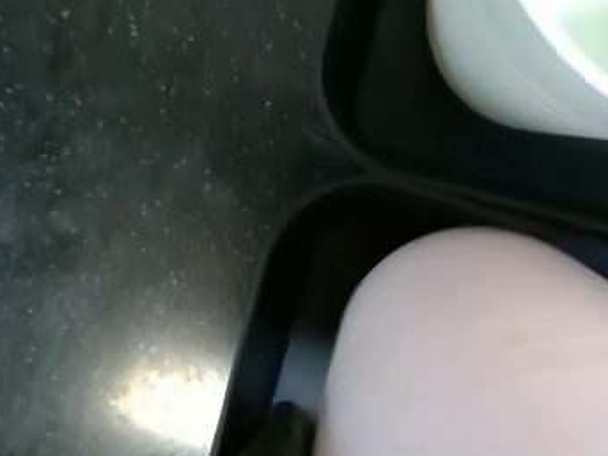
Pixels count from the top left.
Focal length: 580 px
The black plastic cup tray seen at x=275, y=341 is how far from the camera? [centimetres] Close to 15.0 centimetres.
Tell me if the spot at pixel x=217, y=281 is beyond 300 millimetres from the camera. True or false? False
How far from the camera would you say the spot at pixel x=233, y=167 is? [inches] 6.1 inches from the camera.
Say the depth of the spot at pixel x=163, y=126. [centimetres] Somewhere near 15.4 centimetres.
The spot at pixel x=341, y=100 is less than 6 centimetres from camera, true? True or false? False
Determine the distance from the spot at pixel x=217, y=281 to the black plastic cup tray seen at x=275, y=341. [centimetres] Somewhere around 2.3 centimetres.
